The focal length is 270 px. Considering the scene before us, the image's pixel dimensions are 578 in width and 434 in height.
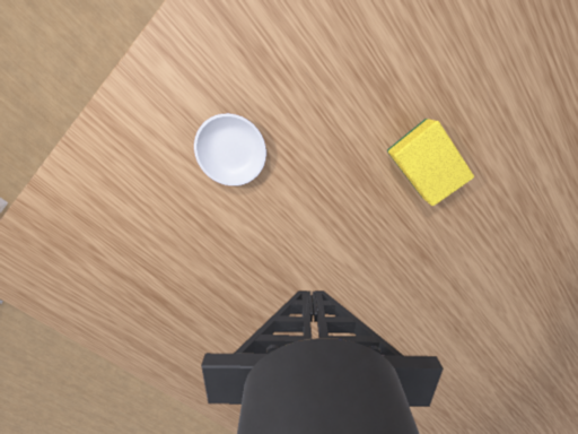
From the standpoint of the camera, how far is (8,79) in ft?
3.869

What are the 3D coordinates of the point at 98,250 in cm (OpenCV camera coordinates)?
(-32.3, 5.6, 46.1)

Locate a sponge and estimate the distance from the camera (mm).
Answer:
(430, 162), 362 mm

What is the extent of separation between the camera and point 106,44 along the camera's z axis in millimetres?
1124

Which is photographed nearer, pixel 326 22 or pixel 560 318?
pixel 326 22

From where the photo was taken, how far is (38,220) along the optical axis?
43.7 centimetres

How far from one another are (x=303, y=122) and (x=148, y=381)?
2.120 ft

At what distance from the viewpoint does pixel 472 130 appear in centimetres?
37.7

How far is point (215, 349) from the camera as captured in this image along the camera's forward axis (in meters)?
0.567

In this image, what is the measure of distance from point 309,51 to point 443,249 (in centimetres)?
37.2

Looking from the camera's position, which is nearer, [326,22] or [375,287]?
[326,22]

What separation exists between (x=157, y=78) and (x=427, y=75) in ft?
1.135

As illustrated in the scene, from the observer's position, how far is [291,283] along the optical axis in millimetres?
492

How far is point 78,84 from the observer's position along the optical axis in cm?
118.7

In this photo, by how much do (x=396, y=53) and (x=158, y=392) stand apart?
264.4 centimetres

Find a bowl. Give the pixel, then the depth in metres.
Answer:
(229, 149), 0.384 metres

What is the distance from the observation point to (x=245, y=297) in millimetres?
507

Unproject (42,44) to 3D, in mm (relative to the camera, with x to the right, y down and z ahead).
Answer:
(-1020, -712, 1124)

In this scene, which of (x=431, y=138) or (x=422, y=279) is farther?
(x=422, y=279)
